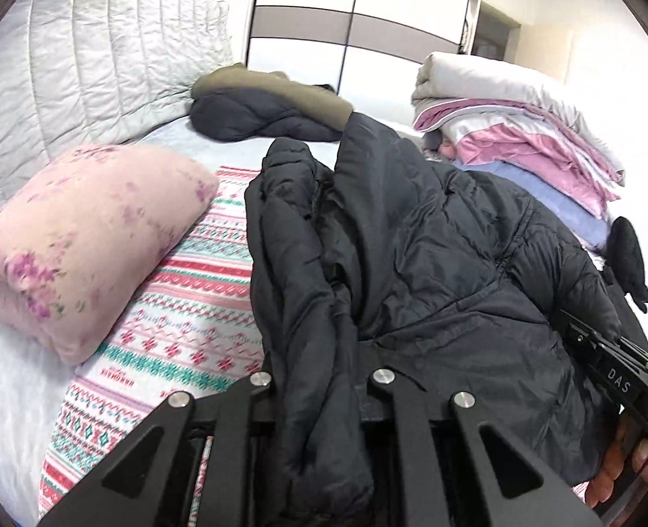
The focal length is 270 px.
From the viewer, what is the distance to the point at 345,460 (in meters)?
0.058

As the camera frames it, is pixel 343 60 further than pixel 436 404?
Yes

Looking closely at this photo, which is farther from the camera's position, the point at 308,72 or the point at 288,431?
the point at 308,72

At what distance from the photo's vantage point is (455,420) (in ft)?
0.199

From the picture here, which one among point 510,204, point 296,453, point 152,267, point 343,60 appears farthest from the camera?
point 343,60

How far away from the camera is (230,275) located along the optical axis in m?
0.321

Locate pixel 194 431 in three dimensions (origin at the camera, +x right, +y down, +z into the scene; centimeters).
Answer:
(-3.8, 4.9, 6.0)

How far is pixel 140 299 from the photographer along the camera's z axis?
262 mm

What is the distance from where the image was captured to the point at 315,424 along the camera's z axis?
67 mm

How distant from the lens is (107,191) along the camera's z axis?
0.231m

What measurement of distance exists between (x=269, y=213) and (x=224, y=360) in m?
0.174

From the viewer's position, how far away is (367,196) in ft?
0.494

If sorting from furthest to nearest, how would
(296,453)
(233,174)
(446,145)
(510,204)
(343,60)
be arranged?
(343,60)
(446,145)
(233,174)
(510,204)
(296,453)

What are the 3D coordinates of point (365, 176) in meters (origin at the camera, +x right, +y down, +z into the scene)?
(0.025, -0.053, 0.155)

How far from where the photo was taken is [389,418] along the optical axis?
66 mm

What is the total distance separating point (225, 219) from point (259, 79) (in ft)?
1.881

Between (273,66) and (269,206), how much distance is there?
2.412 metres

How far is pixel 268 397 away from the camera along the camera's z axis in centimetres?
7.7

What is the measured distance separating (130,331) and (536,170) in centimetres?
107.5

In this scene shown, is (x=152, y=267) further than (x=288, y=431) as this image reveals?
Yes

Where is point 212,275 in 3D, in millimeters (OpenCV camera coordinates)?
(-140, 15, 314)

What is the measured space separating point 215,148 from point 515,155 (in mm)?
899

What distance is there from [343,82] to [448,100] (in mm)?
1579
